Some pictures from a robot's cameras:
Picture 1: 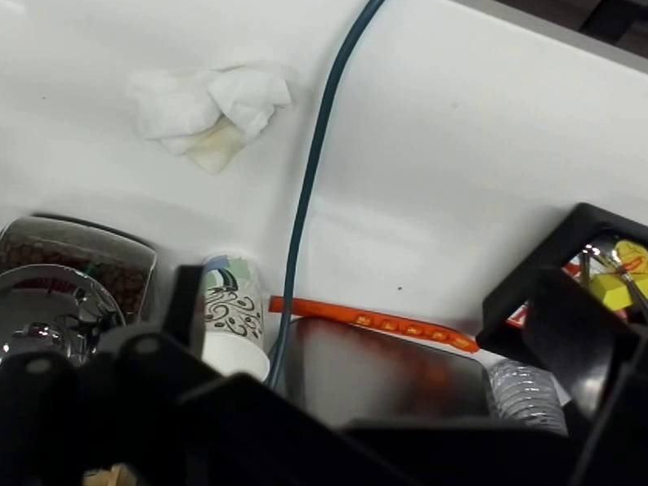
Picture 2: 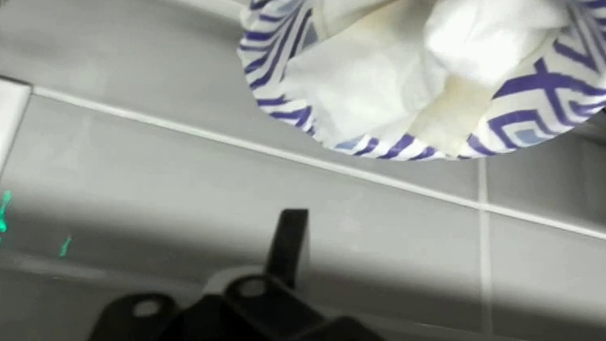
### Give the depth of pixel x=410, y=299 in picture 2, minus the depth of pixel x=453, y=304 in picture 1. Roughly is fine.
-21 cm

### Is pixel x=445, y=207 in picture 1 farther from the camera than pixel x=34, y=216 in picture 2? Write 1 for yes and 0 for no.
1

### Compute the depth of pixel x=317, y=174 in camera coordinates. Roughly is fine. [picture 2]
43 cm

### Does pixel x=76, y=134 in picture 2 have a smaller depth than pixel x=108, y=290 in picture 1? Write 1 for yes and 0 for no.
1

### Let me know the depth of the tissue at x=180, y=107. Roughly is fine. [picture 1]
46 cm

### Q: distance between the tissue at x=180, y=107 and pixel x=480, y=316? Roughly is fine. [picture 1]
37 cm

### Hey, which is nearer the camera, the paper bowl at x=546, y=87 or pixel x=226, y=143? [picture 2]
the paper bowl at x=546, y=87

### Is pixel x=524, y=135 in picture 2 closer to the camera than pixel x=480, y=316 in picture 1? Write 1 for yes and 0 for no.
1

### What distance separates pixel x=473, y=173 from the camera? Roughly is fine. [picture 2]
48 cm

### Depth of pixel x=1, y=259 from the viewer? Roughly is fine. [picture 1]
45 cm

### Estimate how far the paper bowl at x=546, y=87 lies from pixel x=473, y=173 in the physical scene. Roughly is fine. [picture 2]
24 cm

